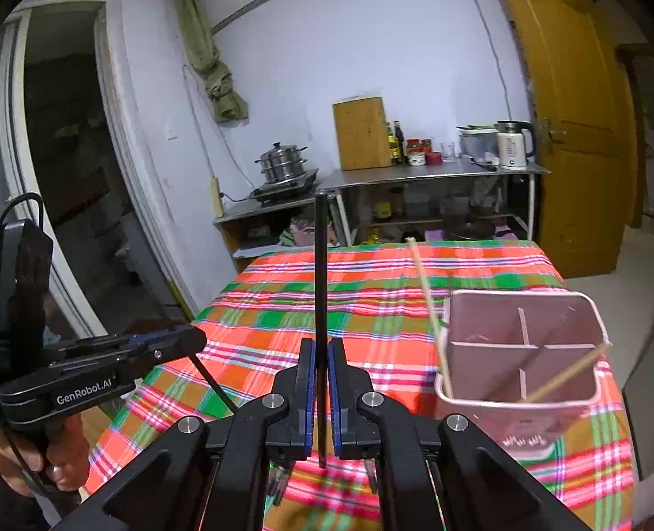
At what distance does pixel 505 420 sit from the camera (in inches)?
5.95

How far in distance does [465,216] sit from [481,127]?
0.521m

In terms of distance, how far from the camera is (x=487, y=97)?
1188mm

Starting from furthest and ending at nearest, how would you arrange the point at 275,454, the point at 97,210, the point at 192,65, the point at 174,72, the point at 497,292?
the point at 97,210 → the point at 192,65 → the point at 174,72 → the point at 497,292 → the point at 275,454

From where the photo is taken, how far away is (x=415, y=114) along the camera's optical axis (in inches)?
54.03

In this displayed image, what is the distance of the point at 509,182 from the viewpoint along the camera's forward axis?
4.379ft

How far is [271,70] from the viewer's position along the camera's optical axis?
140.6cm

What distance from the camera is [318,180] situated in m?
1.626

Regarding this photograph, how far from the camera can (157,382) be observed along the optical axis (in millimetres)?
382

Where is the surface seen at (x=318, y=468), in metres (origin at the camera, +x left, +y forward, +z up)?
(0.007, 0.230, -0.215)

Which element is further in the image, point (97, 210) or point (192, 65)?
point (97, 210)

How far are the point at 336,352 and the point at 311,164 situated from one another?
1.731m

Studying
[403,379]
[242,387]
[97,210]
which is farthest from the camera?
[97,210]

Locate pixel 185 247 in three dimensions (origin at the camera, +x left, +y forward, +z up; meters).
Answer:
(0.756, 1.321, 0.103)

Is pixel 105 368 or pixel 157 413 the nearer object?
pixel 105 368

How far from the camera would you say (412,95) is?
1322mm

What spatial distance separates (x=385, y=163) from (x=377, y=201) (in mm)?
235

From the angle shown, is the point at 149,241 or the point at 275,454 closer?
the point at 275,454

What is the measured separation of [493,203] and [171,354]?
1682mm

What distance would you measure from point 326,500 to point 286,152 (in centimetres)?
148.3

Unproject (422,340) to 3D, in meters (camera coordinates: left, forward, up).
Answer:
(-0.135, 0.357, -0.104)

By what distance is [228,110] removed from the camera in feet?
4.903

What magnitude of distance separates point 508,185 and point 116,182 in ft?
11.356
